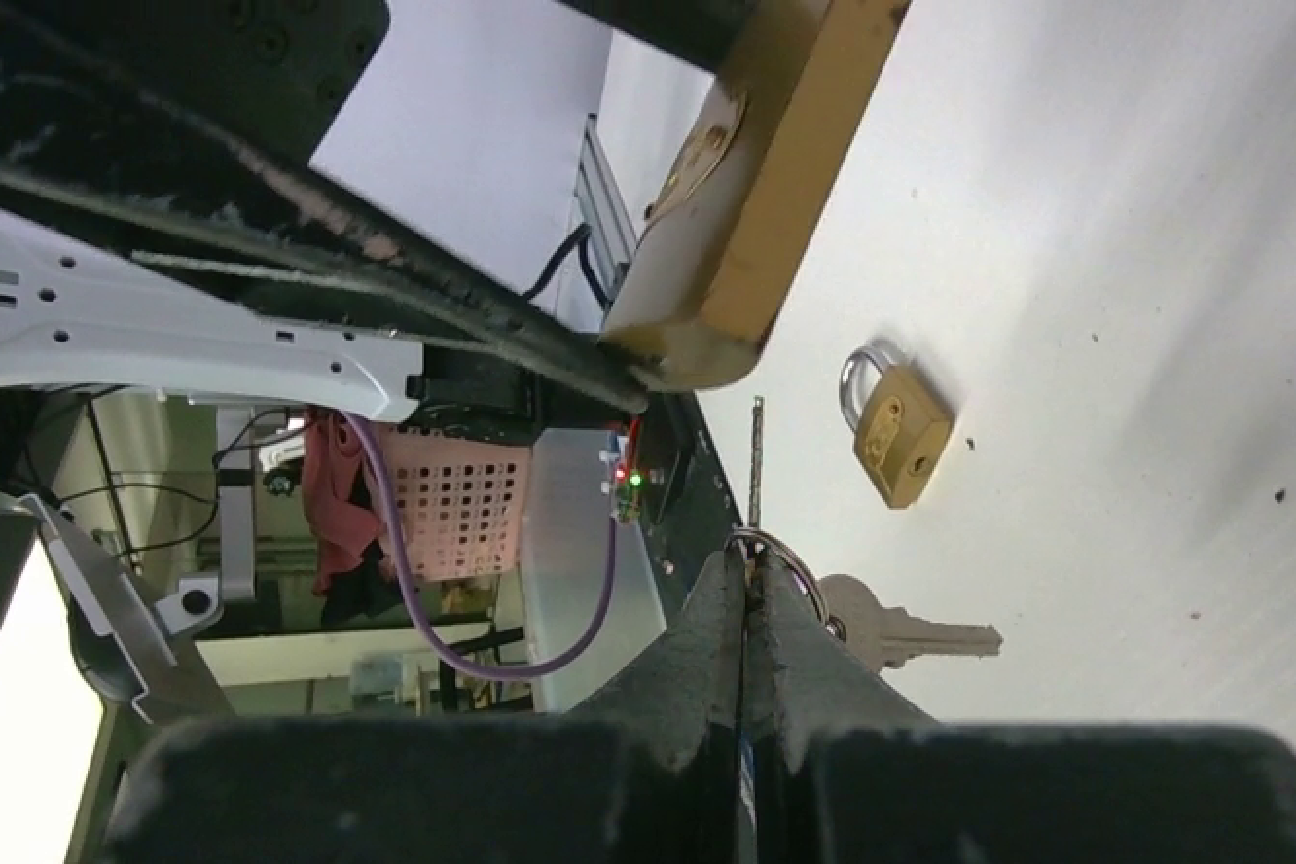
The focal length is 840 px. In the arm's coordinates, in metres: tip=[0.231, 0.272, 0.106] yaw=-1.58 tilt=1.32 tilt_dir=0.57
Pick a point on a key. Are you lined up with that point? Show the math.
Key: at (890, 633)
Spot straight below the gripper: (1151, 554)
Error right in the image: about 0.012 m (measured parallel to the ground, though from here the point appears left of the landing spot)
Error up in the image: about -0.012 m
Image right, in the arm's axes = (cos(yaw), sin(yaw)) = (cos(-1.58), sin(-1.58)) = (-0.009, -1.000)
Image up, in the arm's axes = (-sin(yaw), cos(yaw)) = (1.000, -0.009)
Move = error right * image right + error up * image up = 0.012 * (-0.009, -1.000) + (-0.012) * (1.000, -0.009) = (-0.012, -0.012) m
Target = tip + move = (0.231, 0.272) + (-0.012, -0.012) = (0.219, 0.260) m
Length of the move = sqrt((-0.012)^2 + (-0.012)^2) = 0.017 m
Lined up (within 0.02 m)? 0.017 < 0.02, so yes
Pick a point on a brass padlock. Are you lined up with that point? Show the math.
Brass padlock: at (901, 419)
Spot straight below the gripper: (1151, 554)
Error right in the image: about -0.085 m
Error up in the image: about 0.039 m
Image right, in the arm's axes = (cos(yaw), sin(yaw)) = (cos(-1.58), sin(-1.58)) = (-0.009, -1.000)
Image up, in the arm's axes = (-sin(yaw), cos(yaw)) = (1.000, -0.009)
Move = error right * image right + error up * image up = -0.085 * (-0.009, -1.000) + 0.039 * (1.000, -0.009) = (0.040, 0.085) m
Target = tip + move = (0.231, 0.272) + (0.040, 0.085) = (0.271, 0.357) m
Length of the move = sqrt(0.040^2 + 0.085^2) = 0.094 m
Lined up (within 0.02 m)? 0.094 >= 0.02, so no
